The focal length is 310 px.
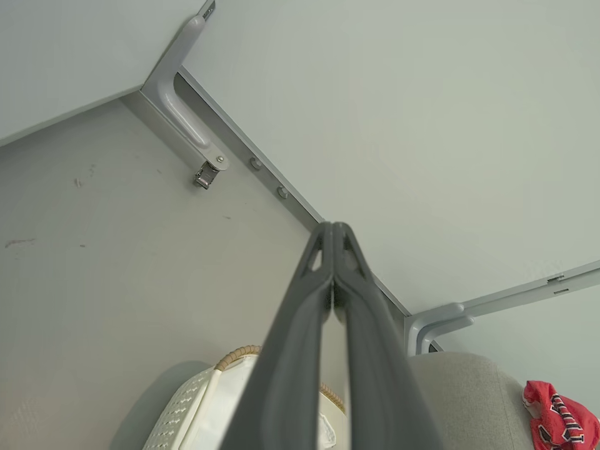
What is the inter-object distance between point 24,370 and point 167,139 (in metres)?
0.411

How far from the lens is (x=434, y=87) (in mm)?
495

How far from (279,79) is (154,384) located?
527mm

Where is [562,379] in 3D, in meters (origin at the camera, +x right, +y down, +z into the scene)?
(0.811, 0.480, 0.869)

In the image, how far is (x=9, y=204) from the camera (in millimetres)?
388

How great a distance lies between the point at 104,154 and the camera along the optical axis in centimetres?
49.8

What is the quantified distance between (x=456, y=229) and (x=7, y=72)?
2.434 feet

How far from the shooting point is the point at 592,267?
633mm

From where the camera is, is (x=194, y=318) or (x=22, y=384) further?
(x=194, y=318)

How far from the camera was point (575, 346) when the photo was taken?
778mm

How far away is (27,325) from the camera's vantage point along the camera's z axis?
358 mm

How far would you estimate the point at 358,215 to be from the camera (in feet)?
2.338

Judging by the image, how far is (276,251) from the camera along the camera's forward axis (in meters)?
0.694

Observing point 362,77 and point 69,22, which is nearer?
point 69,22

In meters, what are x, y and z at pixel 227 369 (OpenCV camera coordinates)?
(-0.089, 0.180, 0.389)

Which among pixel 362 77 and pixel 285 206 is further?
pixel 285 206

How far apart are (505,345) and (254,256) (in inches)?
30.77
